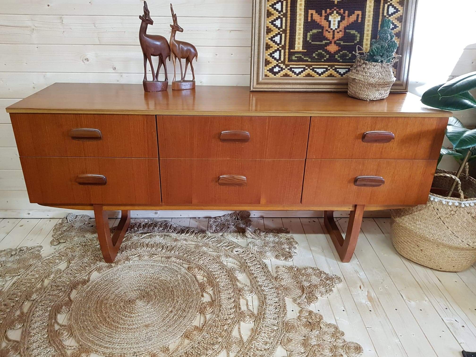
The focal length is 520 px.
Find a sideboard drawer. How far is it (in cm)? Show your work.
Position in the image: (232, 137)
Endpoints: (158, 137), (307, 137)
Apparent size = 307 - 158 = 149 px
Physical size: about 49.6 cm
Depth = focal length * physical size / apparent size = 520 * 49.6 / 149 = 173.1 cm
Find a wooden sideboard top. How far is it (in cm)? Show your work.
Position in the image: (213, 103)
Endpoints: (10, 106), (450, 112)
Apparent size = sqrt((450 - 10)^2 + (112 - 106)^2) = 440 px
Physical size: about 152.5 cm
Depth = focal length * physical size / apparent size = 520 * 152.5 / 440 = 180.2 cm
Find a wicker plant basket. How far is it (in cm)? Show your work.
Position in the image: (370, 79)
Endpoints: (348, 85), (393, 73)
Apparent size = sqrt((393 - 348)^2 + (85 - 73)^2) = 47 px
Physical size: about 16.5 cm
Depth = focal length * physical size / apparent size = 520 * 16.5 / 47 = 182.6 cm
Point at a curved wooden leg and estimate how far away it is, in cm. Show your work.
Position in the image: (350, 235)
Endpoints: (342, 261), (355, 204)
Apparent size = sqrt((355 - 342)^2 + (261 - 204)^2) = 58 px
Physical size: about 22.7 cm
Depth = focal length * physical size / apparent size = 520 * 22.7 / 58 = 203.5 cm
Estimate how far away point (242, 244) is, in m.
2.148
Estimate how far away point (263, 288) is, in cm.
188.6
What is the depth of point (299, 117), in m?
1.713
